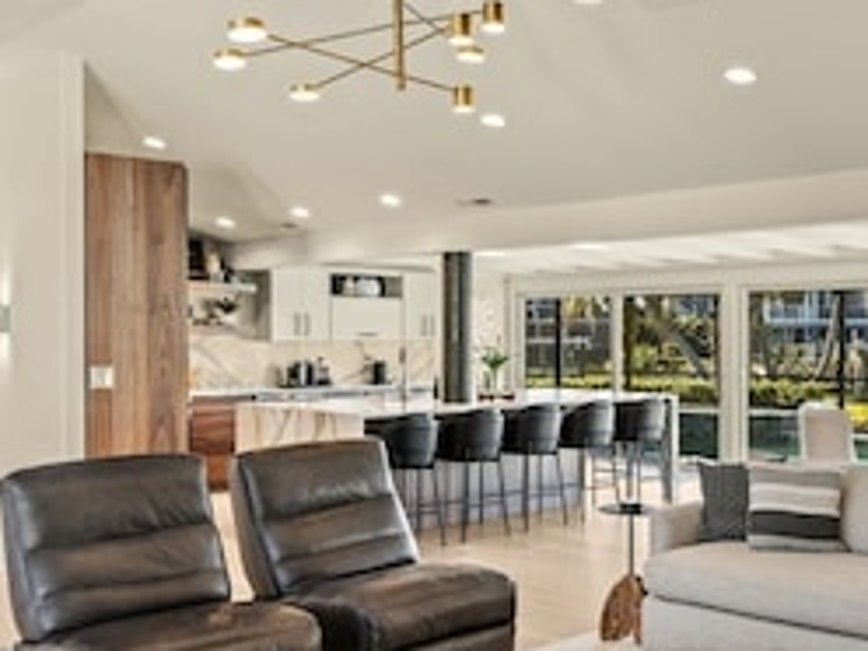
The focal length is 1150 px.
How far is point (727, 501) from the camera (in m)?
5.227
